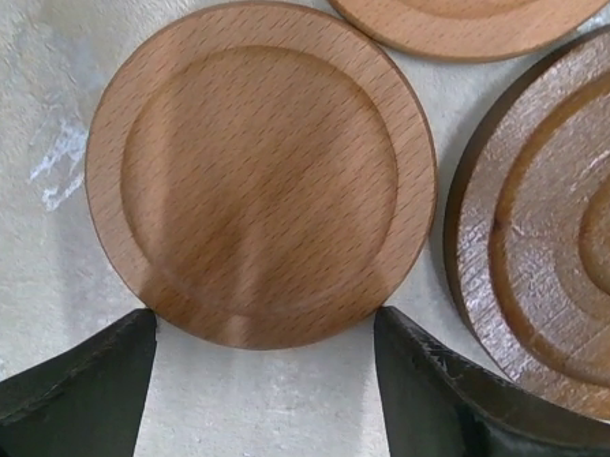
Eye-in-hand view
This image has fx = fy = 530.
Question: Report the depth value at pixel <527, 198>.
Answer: Roughly 13.5 centimeters from the viewpoint.

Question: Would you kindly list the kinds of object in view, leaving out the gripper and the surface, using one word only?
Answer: Coasters

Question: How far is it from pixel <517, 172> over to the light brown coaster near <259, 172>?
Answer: My estimate is 6.4 centimeters.

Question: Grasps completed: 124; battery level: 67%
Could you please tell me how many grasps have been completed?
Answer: 124 grasps have been completed.

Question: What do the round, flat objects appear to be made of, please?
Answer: They appear to be made of wood.

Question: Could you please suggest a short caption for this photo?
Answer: Gripper over round coasters

